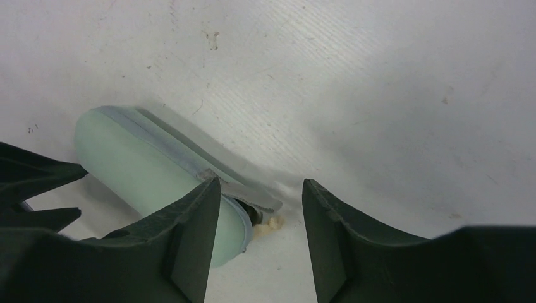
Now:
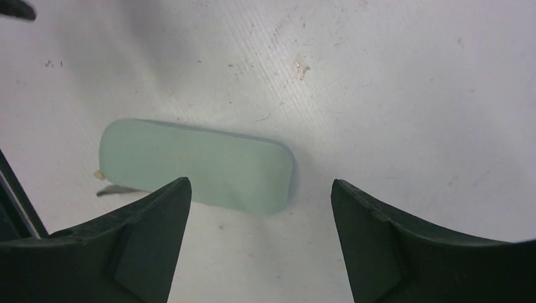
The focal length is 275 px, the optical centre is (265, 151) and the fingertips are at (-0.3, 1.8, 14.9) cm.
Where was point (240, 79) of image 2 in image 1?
[163, 77]
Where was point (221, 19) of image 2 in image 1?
[123, 25]
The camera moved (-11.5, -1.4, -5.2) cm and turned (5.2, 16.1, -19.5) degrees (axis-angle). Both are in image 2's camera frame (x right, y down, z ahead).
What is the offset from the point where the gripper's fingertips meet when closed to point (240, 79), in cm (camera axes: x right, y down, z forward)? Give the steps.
Same point in image 1: (163, 77)
Lens distortion: small
Corrected for the turn = (163, 77) rotated by (-5.2, -16.1, 19.5) degrees = (101, 47)
Disparity in x = 101 − 240 = -139 px
Pixels from centre = 101 − 265 = -164 px
Depth = (focal length × move right − pixels from centre × move ahead) / disparity = (275 × (-11.5) − (-164) × (-5.2)) / (-139) = (-3162.5 − 852.8) / (-139) = -4015.3 / (-139) = 28.9 cm
Right of the camera = (x − centre x) × depth / focal length = (240 − 265) × 28.9 / 275 = -2.6 cm
Down from the camera = (y − centre y) × depth / focal length = (79 − 151) × 28.9 / 275 = -7.6 cm
Offset = (right, down, depth) − fingertips = (-2.6, -7.6, 28.9) − (-0.3, 1.8, 14.9) = (-2.3, -9.4, 14.0) cm
Between the fingers? no
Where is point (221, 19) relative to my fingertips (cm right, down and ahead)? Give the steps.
Same point in image 1: (123, 25)
Lens distortion: small
Corrected for the turn = (123, 25) rotated by (-5.2, -16.1, 19.5) degrees = (76, -25)
Disparity in x = 76 − 221 = -145 px
Pixels from centre = 76 − 265 = -189 px
Depth = (focal length × move right − pixels from centre × move ahead) / disparity = (275 × (-11.5) − (-189) × (-5.2)) / (-145) = (-3162.5 − 982.8) / (-145) = -4145.3 / (-145) = 28.6 cm
Right of the camera = (x − centre x) × depth / focal length = (221 − 265) × 28.6 / 275 = -4.6 cm
Down from the camera = (y − centre y) × depth / focal length = (19 − 151) × 28.6 / 275 = -13.7 cm
Offset = (right, down, depth) − fingertips = (-4.6, -13.7, 28.6) − (-0.3, 1.8, 14.9) = (-4.3, -15.5, 13.7) cm
Between the fingers? no
